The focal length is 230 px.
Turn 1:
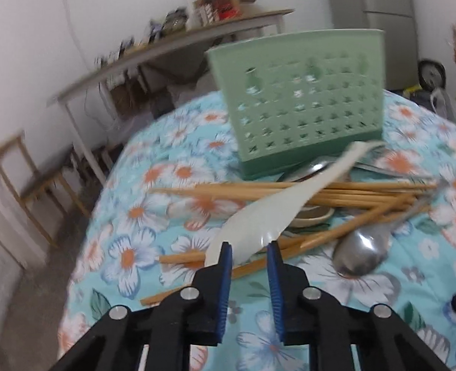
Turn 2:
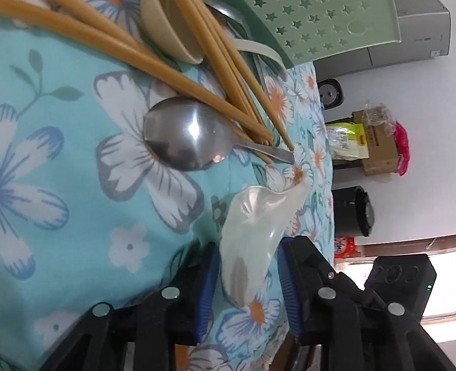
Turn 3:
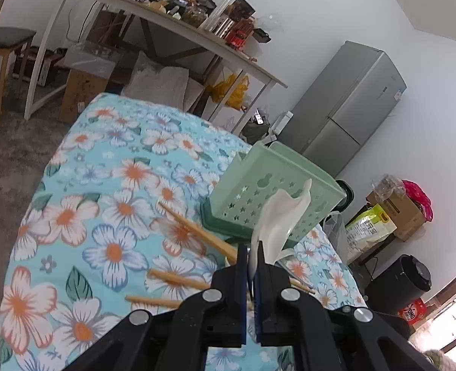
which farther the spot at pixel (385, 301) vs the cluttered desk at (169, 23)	The spot at pixel (385, 301).
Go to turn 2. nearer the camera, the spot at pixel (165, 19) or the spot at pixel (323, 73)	The spot at pixel (165, 19).
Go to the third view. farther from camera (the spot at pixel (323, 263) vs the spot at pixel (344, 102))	The spot at pixel (344, 102).
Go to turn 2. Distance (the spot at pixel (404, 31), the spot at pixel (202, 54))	209.8 centimeters.
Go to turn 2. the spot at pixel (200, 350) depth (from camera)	9.3 centimeters.
